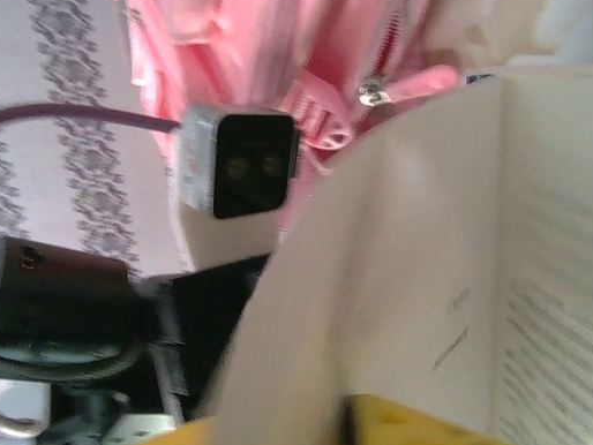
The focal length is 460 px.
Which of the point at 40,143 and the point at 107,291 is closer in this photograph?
the point at 107,291

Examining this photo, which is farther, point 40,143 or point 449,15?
point 40,143

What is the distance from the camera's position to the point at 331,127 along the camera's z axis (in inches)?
8.42

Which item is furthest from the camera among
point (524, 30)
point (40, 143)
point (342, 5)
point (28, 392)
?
point (40, 143)

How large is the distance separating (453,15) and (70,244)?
625 mm

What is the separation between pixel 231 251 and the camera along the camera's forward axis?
192 millimetres

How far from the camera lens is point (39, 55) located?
62.0 centimetres

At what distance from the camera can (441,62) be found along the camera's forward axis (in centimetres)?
19.8

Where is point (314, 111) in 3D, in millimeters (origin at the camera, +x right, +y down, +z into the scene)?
(8, -51, 211)

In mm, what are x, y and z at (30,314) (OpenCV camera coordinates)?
(-113, 39, 194)

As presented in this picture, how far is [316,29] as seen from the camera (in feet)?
0.613

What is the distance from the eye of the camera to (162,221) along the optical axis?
695mm

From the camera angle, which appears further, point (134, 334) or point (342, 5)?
point (134, 334)

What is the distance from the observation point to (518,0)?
154 millimetres

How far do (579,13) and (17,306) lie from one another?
0.754 ft

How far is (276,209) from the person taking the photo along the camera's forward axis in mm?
198

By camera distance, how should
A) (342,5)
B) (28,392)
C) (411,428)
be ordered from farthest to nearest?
(28,392) → (342,5) → (411,428)

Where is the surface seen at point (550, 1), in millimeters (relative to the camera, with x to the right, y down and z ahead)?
(80, -70, 142)

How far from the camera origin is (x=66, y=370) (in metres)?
0.209

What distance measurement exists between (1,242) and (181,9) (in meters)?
0.131

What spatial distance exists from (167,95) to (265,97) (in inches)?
6.91

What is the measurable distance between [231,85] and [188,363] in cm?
15.3

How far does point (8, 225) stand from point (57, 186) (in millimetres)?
83
